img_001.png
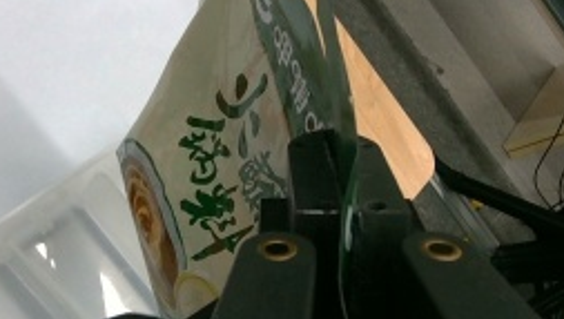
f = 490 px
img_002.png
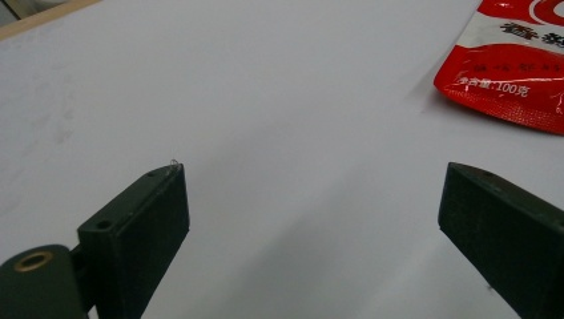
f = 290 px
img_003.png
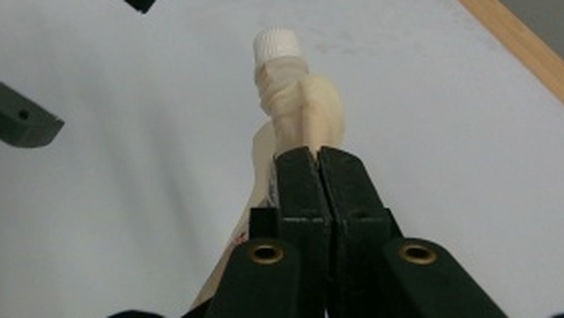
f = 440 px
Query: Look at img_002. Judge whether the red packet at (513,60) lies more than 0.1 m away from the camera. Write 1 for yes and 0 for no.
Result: 1
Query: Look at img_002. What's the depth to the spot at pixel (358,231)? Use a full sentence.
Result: The spot at pixel (358,231) has a depth from the camera of 0.15 m.
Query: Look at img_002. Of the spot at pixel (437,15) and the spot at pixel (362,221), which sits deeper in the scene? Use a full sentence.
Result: Of the two, the spot at pixel (437,15) and the spot at pixel (362,221), the farther is the spot at pixel (437,15).
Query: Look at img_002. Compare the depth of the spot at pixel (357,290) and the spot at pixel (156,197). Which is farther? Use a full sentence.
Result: Looking at the spot at pixel (357,290) and the spot at pixel (156,197), the one further back is the spot at pixel (357,290).
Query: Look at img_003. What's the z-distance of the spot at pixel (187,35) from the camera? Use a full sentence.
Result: The spot at pixel (187,35) sits 0.35 m from the camera.
